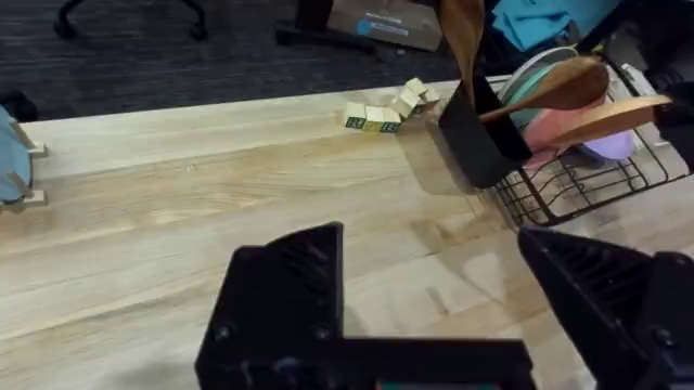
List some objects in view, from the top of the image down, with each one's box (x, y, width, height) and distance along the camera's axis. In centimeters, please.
cardboard box: [327, 0, 115, 51]; 206.4 cm
wooden spoon: [440, 0, 46, 107]; 53.5 cm
blue cloth: [492, 0, 78, 51]; 197.3 cm
wooden spoon: [479, 56, 130, 66]; 50.0 cm
black wire dish rack: [494, 56, 197, 170]; 75.3 cm
light blue object: [509, 63, 48, 68]; 65.0 cm
black utensil holder: [439, 77, 92, 111]; 57.8 cm
wooden block: [406, 78, 21, 18]; 66.4 cm
wooden block: [390, 87, 30, 32]; 64.5 cm
wooden block: [343, 102, 24, 27]; 63.9 cm
wooden block: [363, 106, 21, 26]; 64.8 cm
wooden block: [381, 107, 20, 25]; 65.5 cm
wooden block: [10, 118, 26, 32]; 47.1 cm
purple plate: [580, 131, 54, 29]; 78.1 cm
wooden block: [28, 143, 21, 15]; 48.9 cm
wooden block: [5, 171, 28, 26]; 44.3 cm

